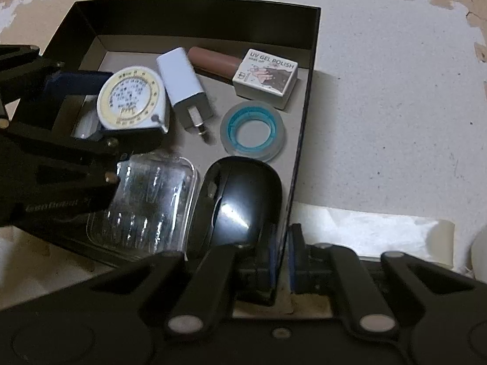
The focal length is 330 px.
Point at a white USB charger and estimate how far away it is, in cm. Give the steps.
Pixel: (185, 89)
Edges: (169, 100), (202, 86)
Span in pixels = √((202 - 169)² + (100 - 86)²) = 36 px
Actual span ≈ 2.4 cm
Distance from the camera = focal length · actual span / span in pixels = 330 · 2.4 / 36 = 22.0 cm
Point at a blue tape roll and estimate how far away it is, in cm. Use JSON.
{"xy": [253, 130], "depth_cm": 23.2}
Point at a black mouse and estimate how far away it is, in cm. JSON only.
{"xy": [240, 196], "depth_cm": 18.5}
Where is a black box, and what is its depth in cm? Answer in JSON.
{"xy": [198, 14], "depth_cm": 21.4}
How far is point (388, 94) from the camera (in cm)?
24.8
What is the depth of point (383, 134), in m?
0.236
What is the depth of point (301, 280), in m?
0.091
